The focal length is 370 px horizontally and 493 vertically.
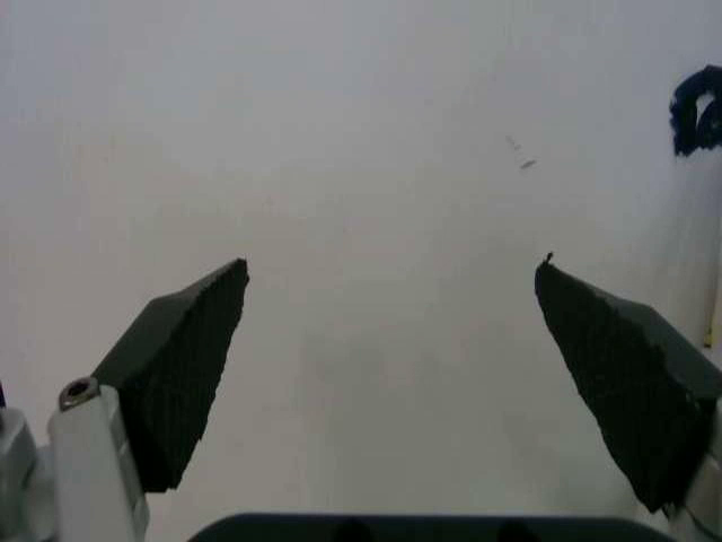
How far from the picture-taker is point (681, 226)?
1.057 ft

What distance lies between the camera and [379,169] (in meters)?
0.321

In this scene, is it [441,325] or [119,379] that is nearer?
[119,379]

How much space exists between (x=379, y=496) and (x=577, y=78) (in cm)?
35.4

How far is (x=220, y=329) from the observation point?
0.110m

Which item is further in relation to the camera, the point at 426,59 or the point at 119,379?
the point at 426,59

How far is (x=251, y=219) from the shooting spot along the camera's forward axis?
0.334m

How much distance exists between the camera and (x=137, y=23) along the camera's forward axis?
299 millimetres

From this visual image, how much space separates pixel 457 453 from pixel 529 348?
0.361 ft

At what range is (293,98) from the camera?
12.18 inches

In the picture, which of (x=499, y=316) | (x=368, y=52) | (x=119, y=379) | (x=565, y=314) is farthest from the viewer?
(x=499, y=316)

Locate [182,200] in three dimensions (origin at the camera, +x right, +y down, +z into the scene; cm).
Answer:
(-16.3, -4.9, 33.2)

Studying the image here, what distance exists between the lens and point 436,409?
372 mm

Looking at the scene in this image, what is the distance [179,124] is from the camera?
0.317 m

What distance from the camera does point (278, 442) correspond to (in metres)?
0.388

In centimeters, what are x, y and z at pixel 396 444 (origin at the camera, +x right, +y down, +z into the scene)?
(3.7, 13.4, 38.3)

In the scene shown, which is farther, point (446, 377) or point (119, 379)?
point (446, 377)

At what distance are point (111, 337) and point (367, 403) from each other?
0.264 meters

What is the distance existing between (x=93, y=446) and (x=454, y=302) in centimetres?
31.2

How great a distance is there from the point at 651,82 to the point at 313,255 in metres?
0.303

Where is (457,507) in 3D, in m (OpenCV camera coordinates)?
(0.104, 0.191, 0.396)

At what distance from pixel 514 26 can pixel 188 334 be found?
0.305 metres

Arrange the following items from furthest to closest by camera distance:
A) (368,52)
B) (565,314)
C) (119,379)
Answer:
1. (368,52)
2. (565,314)
3. (119,379)
